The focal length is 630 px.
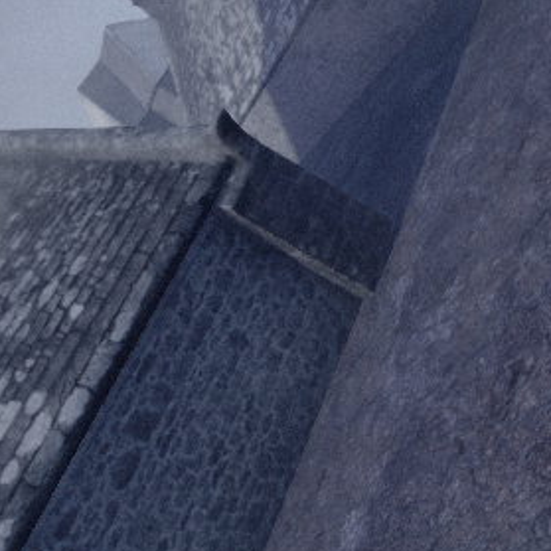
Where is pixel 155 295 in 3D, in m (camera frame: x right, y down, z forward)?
(-1.60, 0.24, 8.51)

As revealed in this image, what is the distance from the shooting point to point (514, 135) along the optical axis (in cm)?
769

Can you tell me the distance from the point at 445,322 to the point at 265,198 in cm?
348

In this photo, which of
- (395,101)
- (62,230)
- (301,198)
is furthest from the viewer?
(395,101)

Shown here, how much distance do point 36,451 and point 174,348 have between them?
2.05m

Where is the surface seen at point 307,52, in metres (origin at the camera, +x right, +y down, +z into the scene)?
(1.00, -7.03, 19.48)

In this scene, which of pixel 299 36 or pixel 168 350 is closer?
pixel 168 350

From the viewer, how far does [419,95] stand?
12997mm

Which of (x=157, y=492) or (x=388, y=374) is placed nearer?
(x=388, y=374)

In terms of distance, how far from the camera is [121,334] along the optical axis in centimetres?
826

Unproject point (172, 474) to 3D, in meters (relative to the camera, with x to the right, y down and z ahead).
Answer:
(-1.29, 2.50, 8.18)

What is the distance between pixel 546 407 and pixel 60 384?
595 cm

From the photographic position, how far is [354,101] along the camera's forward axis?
66.8 feet

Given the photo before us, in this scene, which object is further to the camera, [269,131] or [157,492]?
[269,131]

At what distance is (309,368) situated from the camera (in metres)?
9.15

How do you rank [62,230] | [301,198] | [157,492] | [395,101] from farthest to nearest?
[395,101] > [62,230] > [301,198] > [157,492]

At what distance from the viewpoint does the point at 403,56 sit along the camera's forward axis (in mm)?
16744

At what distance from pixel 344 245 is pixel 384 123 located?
634 centimetres

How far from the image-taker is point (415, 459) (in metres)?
6.06

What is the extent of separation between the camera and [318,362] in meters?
9.23

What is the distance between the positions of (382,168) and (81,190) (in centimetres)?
588

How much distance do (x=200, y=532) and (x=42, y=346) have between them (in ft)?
10.6

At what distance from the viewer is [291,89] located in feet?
70.1
